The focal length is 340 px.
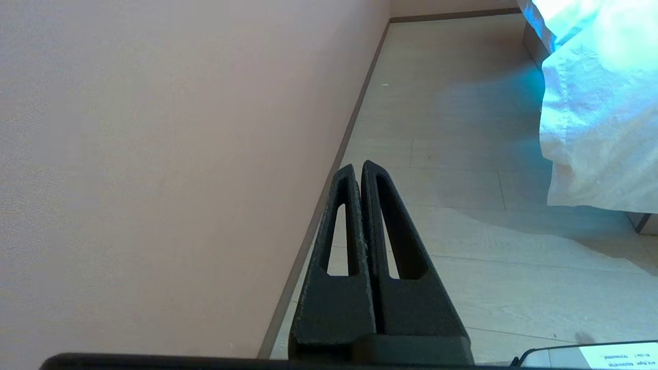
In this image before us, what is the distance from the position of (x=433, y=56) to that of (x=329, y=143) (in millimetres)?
1212

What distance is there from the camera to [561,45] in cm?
67.8

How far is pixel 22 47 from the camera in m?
0.283

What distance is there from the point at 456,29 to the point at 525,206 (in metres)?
1.780

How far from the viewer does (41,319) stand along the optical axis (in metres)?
0.304

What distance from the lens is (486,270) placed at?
87.4 cm

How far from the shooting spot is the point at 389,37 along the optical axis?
8.007 feet

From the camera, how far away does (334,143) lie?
1.273 metres

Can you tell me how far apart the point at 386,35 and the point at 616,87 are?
2118 mm

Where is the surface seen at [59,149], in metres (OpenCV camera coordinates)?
(-0.261, -0.037, 0.314)

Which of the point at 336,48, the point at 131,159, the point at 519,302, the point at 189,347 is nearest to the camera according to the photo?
the point at 131,159

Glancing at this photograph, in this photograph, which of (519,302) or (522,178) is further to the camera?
(522,178)

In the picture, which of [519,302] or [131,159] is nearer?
[131,159]

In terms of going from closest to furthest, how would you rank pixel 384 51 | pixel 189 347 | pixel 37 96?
pixel 37 96, pixel 189 347, pixel 384 51

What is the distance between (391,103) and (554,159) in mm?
1025

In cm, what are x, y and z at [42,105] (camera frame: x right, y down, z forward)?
(-26.3, -7.5, 29.8)

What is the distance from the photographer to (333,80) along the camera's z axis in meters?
1.229

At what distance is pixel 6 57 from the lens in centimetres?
27.2

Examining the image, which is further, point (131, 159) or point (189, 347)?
point (189, 347)

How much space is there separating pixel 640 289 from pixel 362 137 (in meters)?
1.015

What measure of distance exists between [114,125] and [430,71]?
1.804 m

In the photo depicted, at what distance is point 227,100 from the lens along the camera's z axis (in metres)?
0.584

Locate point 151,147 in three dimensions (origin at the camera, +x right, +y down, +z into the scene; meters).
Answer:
(-0.231, -0.052, 0.423)
